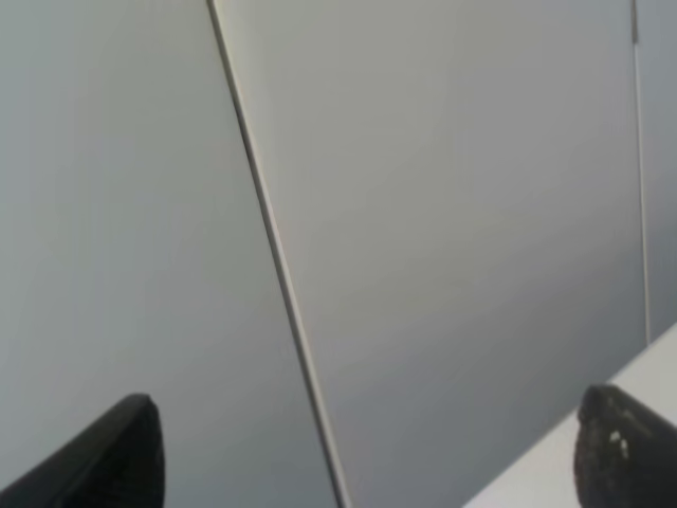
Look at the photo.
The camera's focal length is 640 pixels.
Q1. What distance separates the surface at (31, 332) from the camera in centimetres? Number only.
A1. 35.9

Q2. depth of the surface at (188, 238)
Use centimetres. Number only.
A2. 39.8

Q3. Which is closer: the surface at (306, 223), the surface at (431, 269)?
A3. surface at (306, 223)

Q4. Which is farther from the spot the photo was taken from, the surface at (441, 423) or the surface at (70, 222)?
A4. surface at (441, 423)

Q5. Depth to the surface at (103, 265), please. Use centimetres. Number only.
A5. 37.1

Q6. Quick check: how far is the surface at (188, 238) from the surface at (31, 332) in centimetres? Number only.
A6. 10.1

